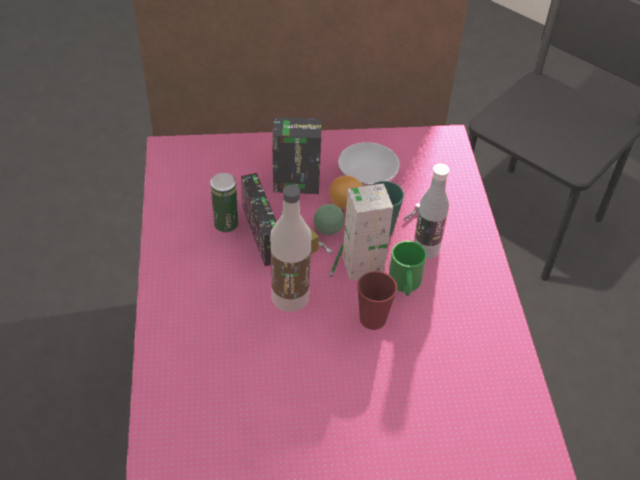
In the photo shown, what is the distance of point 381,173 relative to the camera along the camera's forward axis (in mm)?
1961

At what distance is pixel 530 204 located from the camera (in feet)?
10.333

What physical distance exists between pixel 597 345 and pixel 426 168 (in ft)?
3.632

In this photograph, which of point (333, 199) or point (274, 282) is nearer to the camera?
point (274, 282)

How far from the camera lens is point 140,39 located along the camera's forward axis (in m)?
2.032

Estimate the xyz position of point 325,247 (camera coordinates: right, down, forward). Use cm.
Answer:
(1.2, 1.6, 179.6)

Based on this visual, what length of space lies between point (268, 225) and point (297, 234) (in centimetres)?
18.4

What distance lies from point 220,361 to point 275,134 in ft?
1.639

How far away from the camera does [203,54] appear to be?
2.080 m

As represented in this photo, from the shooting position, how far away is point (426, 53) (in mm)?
2141

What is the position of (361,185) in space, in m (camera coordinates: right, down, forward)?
(0.091, -0.120, 1.857)

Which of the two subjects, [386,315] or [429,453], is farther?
[386,315]

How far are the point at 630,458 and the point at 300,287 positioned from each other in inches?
53.57

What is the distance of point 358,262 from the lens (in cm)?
170.7

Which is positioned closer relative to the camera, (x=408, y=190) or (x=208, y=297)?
(x=208, y=297)

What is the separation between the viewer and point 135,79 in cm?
357.4

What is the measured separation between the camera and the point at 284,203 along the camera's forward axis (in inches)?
59.21
